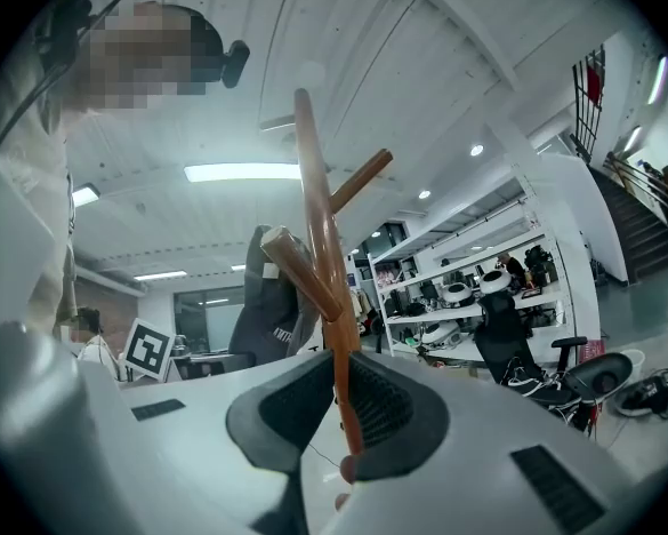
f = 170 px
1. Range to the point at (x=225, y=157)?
136.8 centimeters
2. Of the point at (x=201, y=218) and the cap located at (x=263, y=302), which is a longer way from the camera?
the point at (x=201, y=218)
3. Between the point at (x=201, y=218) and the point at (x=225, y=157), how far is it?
122.0 centimeters
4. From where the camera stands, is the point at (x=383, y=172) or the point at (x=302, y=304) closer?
the point at (x=302, y=304)
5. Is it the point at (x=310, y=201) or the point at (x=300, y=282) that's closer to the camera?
the point at (x=300, y=282)
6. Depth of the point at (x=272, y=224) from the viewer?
281.6 centimeters
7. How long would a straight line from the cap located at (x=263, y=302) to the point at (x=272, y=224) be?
279.8 centimeters
